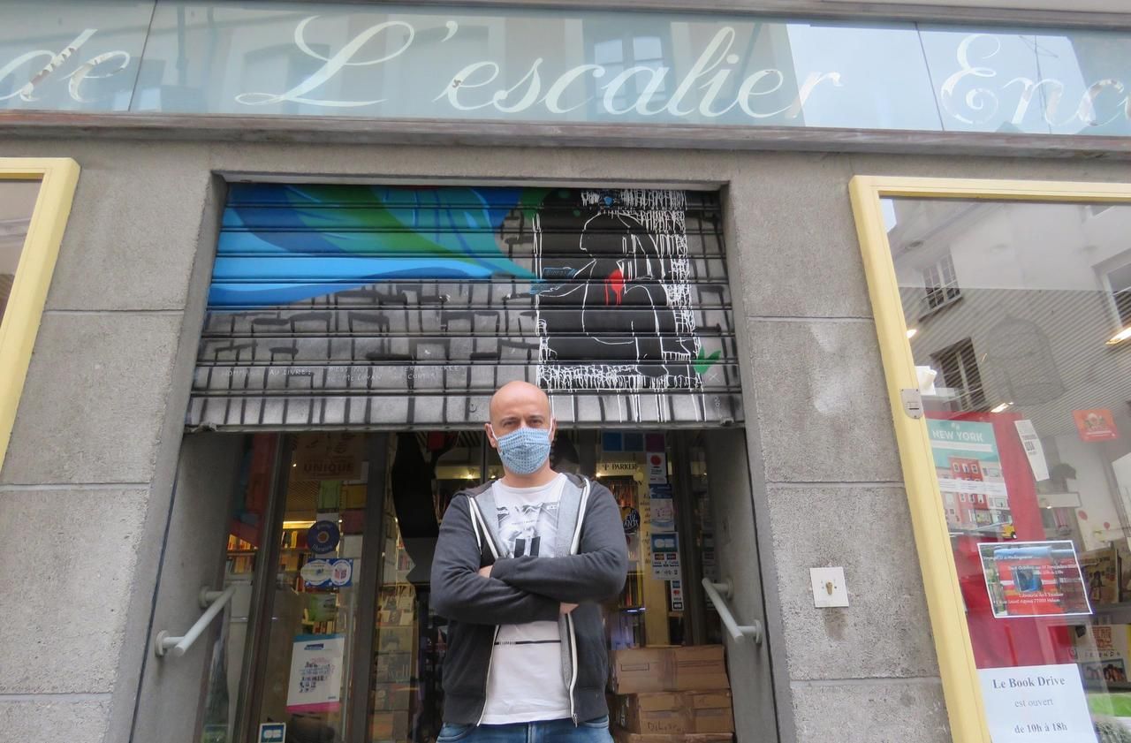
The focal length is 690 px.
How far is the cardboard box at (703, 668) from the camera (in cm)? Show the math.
Edge pixels: (671, 667), (726, 667)
Real span ≈ 35.3 cm
Apparent span = 726 - 671 = 55 px
Distance from the camera = focal length * real span / apparent span = 690 * 35.3 / 55 = 442.9 cm
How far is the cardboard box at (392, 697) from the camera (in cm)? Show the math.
Edge pixels: (374, 697), (410, 697)
Real span ≈ 26.9 cm
Apparent span = 410 - 374 = 36 px
Distance from the camera = focal length * real span / apparent span = 690 * 26.9 / 36 = 515.6 cm
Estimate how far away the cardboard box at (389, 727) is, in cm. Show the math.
Edge pixels: (370, 727), (409, 727)
Real span ≈ 28.3 cm
Apparent span = 409 - 370 = 39 px
Distance from the camera = focal length * real span / apparent span = 690 * 28.3 / 39 = 500.7 cm
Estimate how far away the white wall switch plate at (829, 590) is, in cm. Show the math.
Edge pixels: (829, 567), (829, 608)
Real span ≈ 18.7 cm
Apparent span = 608 - 567 = 41 px
Distance from the camera = focal length * real span / apparent span = 690 * 18.7 / 41 = 314.7 cm
